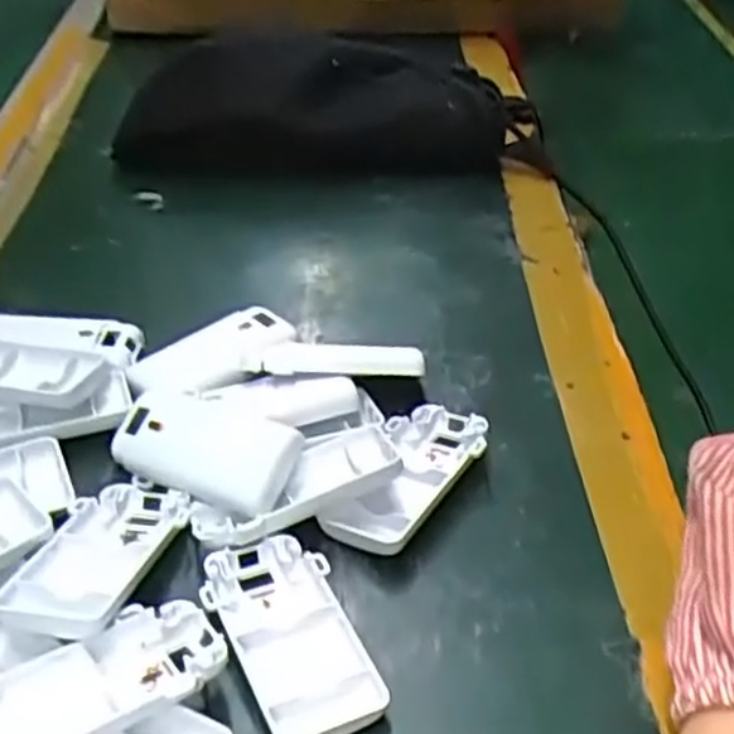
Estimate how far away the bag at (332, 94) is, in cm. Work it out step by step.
Opposite edges: (124, 116), (539, 116)
Real size ≈ 30.8 cm
Size in the image = 539 - 124 = 415 px
Focal length ≈ 900 px
Depth = focal length * real size / size in the image = 900 * 30.8 / 415 = 66.8 cm
